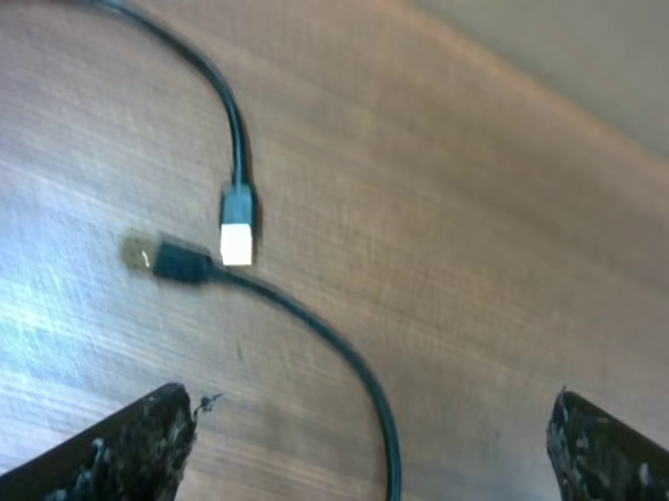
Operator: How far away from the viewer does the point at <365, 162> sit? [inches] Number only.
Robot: 9.3
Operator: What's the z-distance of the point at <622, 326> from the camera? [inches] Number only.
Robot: 9.6
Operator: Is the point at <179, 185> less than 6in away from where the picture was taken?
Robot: no
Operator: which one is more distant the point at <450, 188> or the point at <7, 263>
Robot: point at <450, 188>
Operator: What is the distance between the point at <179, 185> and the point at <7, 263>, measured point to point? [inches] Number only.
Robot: 2.7
